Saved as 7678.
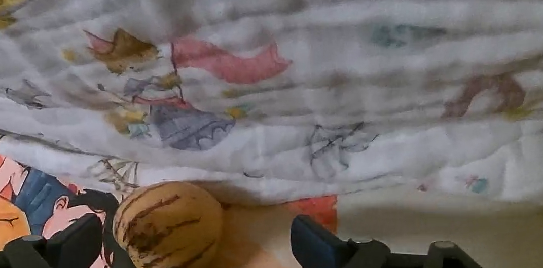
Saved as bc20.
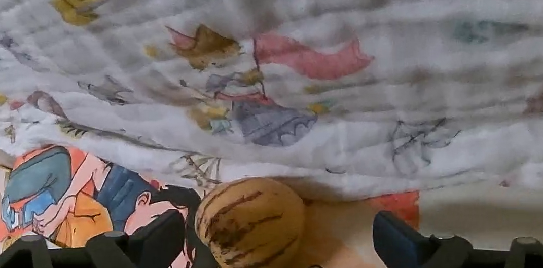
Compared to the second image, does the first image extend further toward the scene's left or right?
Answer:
Right.
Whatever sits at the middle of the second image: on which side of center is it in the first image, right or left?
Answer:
Left.
